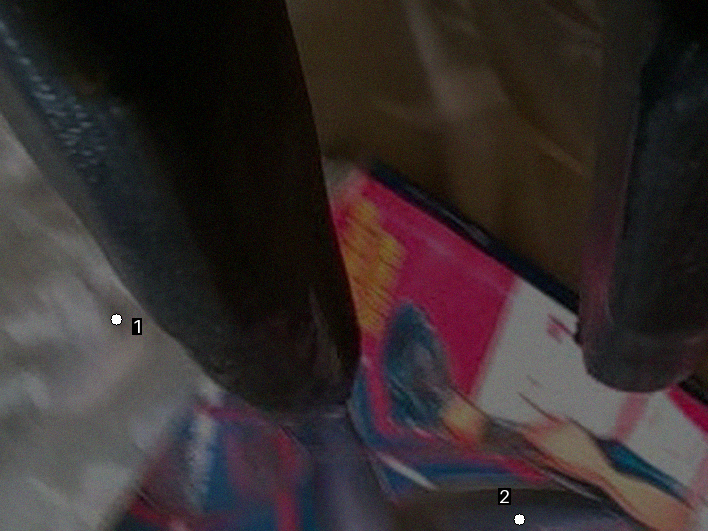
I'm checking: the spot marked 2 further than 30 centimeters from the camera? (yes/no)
No

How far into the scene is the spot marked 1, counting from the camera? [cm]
24.8 centimeters

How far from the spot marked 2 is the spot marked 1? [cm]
13.0 centimeters

